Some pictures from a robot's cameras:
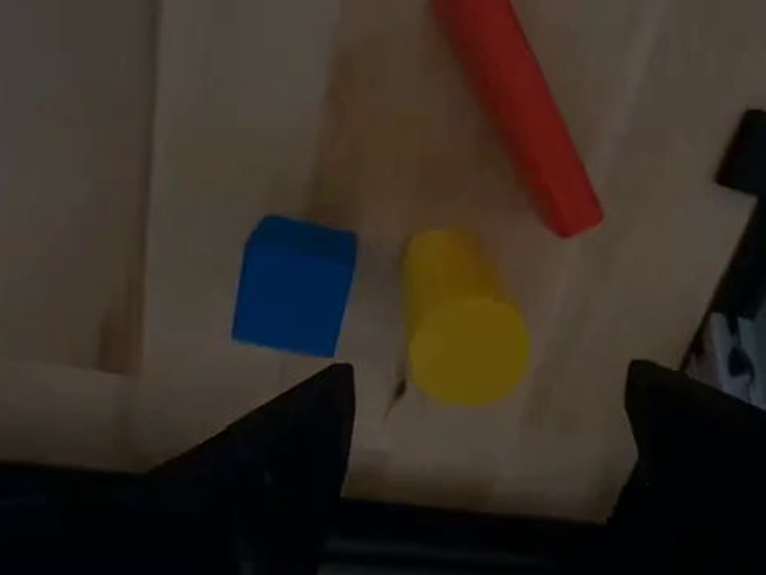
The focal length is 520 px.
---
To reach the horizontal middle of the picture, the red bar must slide left.
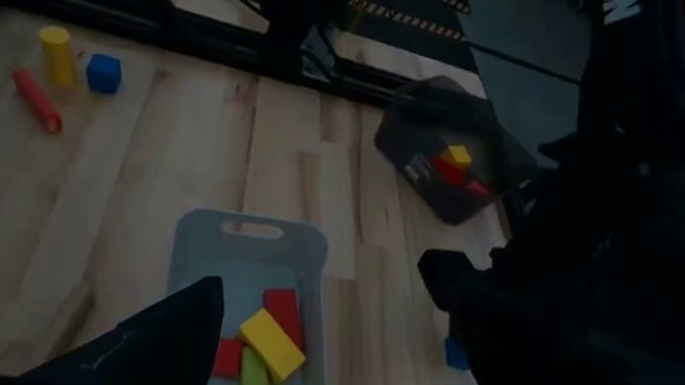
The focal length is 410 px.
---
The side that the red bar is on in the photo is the left.
